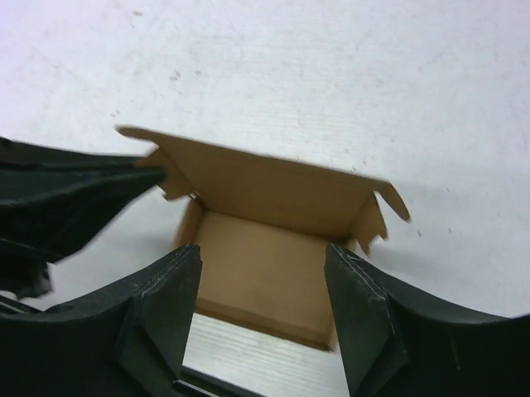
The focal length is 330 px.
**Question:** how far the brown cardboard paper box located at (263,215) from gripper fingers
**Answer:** Roughly 10.8 cm

